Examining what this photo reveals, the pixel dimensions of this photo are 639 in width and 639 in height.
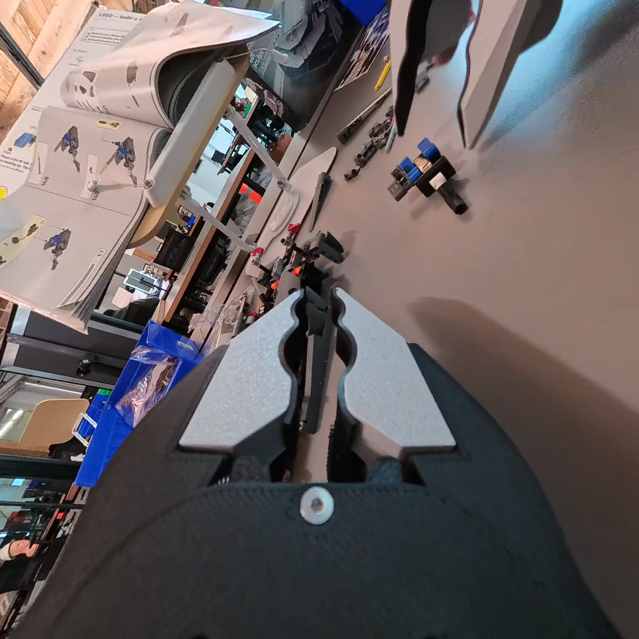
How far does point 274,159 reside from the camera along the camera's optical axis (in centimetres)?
401.7

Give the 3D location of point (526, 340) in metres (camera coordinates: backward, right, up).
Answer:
(-0.115, 0.088, -0.009)

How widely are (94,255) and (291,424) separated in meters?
0.359

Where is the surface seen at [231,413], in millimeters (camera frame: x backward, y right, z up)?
(-70, -23, -25)

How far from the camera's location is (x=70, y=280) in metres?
0.300

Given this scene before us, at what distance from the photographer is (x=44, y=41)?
3.743 m

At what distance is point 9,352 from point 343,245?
2.784ft

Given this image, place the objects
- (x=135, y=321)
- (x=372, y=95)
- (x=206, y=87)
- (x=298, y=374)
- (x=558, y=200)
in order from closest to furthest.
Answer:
(x=558, y=200) → (x=298, y=374) → (x=206, y=87) → (x=372, y=95) → (x=135, y=321)

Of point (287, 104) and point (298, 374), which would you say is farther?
point (287, 104)

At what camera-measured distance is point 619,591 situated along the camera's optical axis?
0.242 ft

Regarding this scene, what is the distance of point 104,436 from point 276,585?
608 mm

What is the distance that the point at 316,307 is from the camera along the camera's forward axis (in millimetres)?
221

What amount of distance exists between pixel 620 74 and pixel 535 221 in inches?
3.10

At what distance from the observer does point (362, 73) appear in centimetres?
45.4

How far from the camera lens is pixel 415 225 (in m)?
0.198

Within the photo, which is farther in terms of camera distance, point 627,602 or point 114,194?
point 114,194

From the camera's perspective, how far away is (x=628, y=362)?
0.089 m
